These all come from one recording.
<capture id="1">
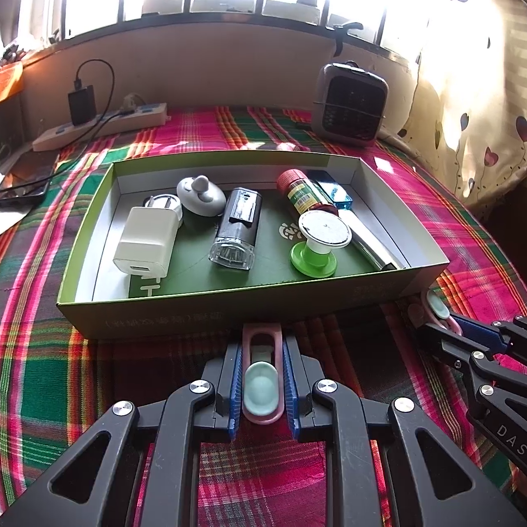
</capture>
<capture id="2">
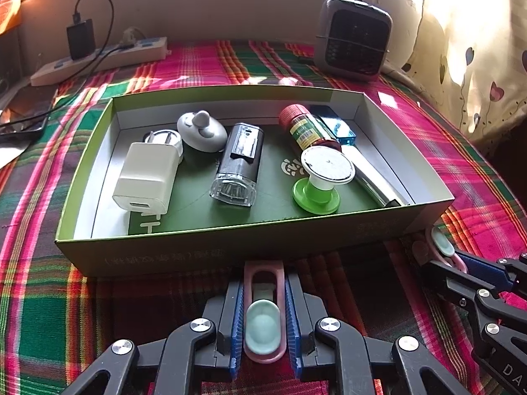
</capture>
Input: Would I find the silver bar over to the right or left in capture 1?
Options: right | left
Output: right
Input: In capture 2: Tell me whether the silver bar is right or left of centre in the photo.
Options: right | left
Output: right
